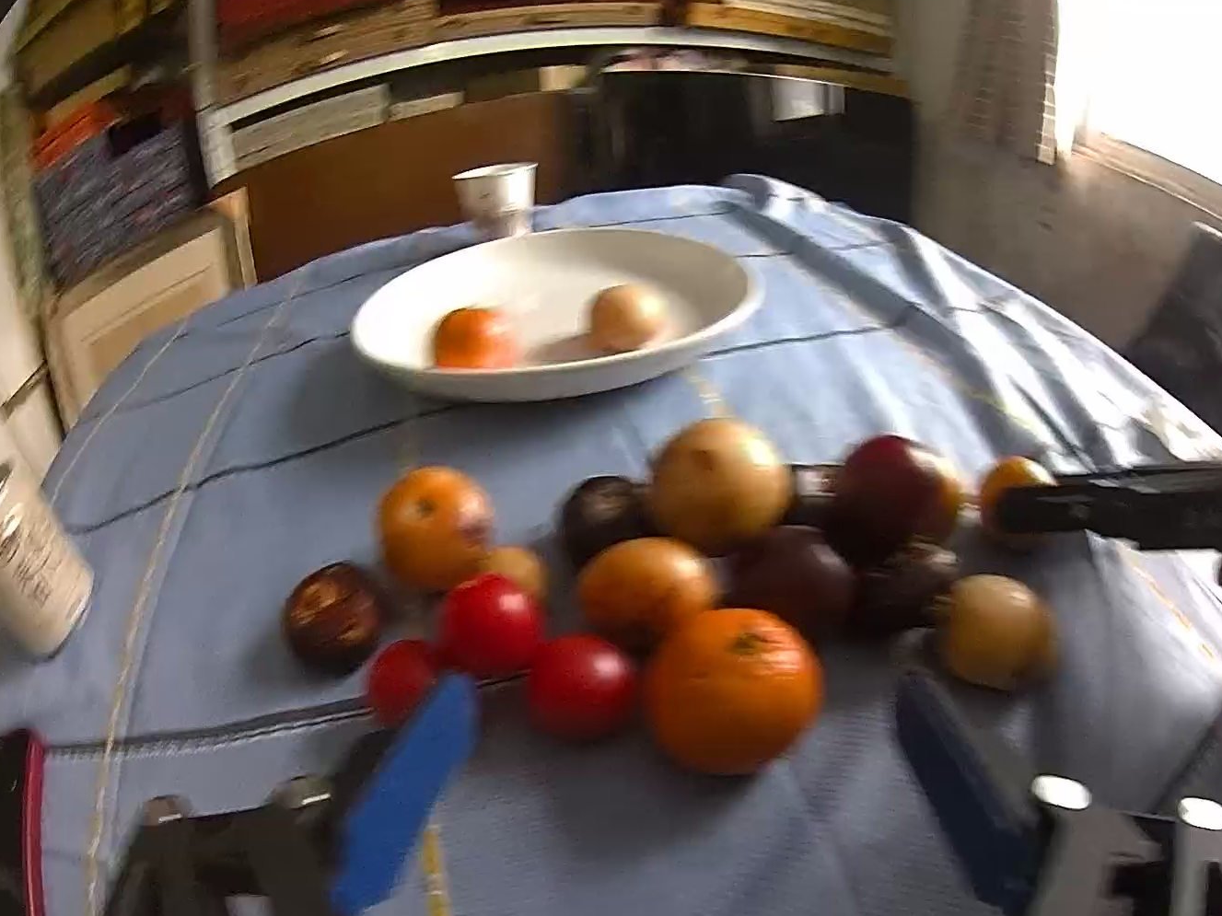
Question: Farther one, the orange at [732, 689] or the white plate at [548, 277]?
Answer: the white plate

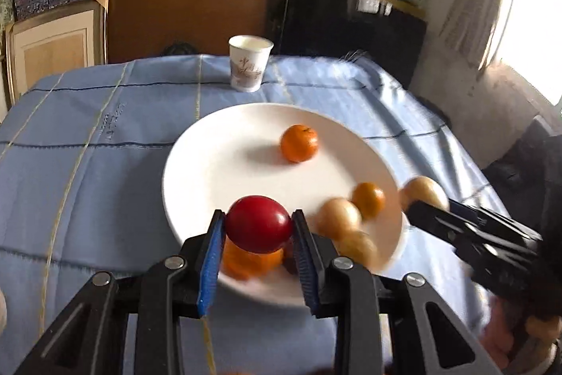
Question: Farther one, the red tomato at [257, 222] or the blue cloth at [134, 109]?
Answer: the blue cloth

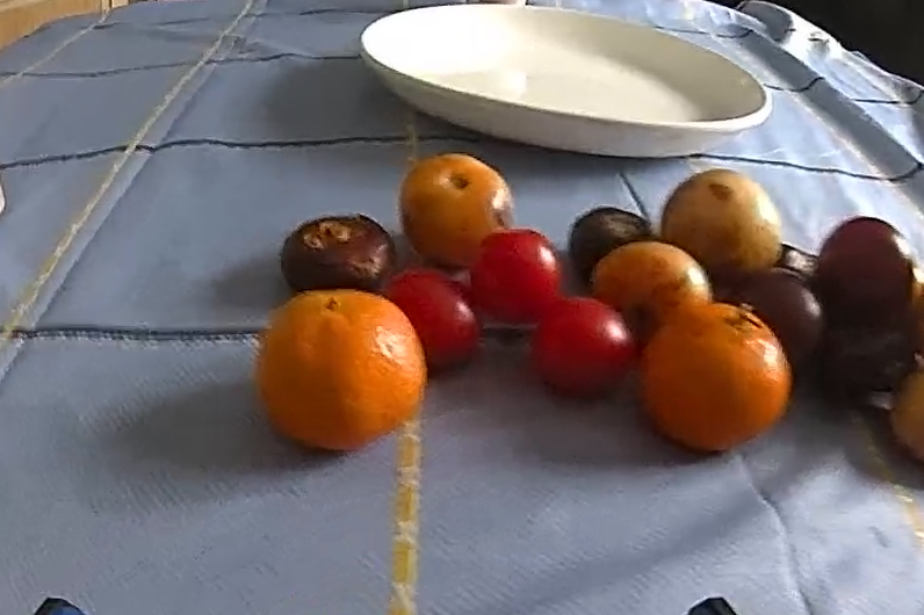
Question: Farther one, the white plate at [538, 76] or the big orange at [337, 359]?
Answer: the white plate

